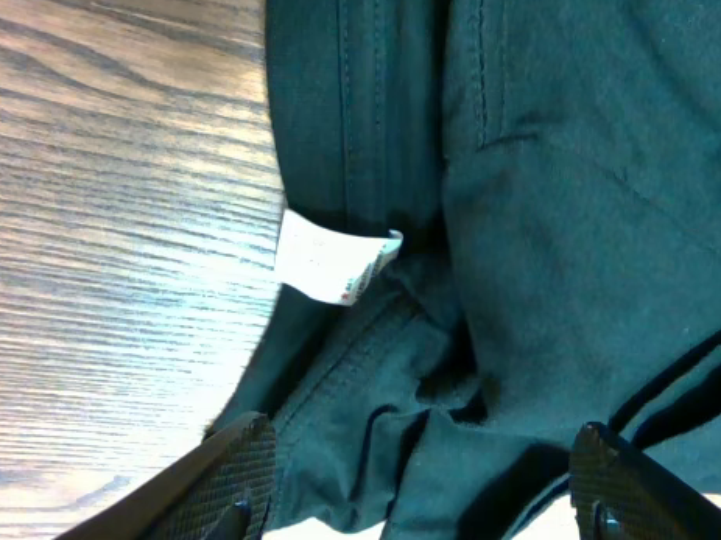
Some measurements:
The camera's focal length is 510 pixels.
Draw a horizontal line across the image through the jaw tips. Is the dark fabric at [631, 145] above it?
Yes.
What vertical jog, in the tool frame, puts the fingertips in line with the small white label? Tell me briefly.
Estimate: 0.7 cm up.
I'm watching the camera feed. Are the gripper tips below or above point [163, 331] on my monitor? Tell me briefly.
In the 2D image, the gripper tips are below point [163, 331].
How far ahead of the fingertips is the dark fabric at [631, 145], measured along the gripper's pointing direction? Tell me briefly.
Roughly 6.9 cm ahead of the tips.
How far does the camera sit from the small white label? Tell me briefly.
Around 14.8 cm.
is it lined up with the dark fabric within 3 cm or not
No.
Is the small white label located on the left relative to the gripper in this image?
Yes.
